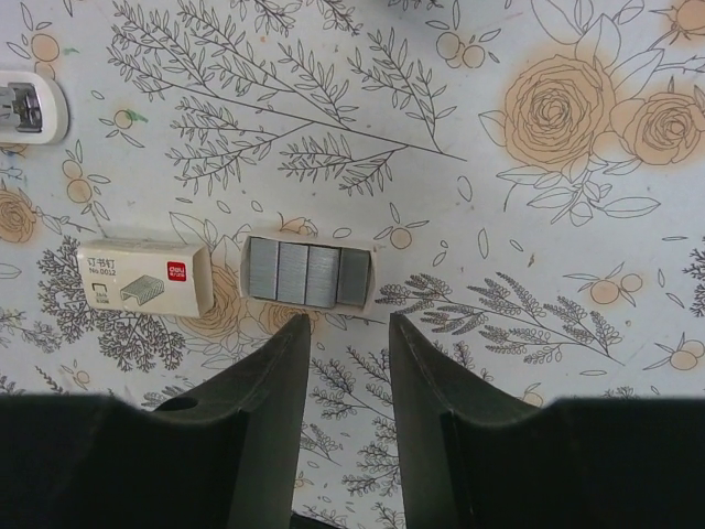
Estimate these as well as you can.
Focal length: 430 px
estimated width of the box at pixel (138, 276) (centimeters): 3.2
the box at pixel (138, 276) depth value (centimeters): 18.9
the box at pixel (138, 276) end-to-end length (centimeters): 5.7
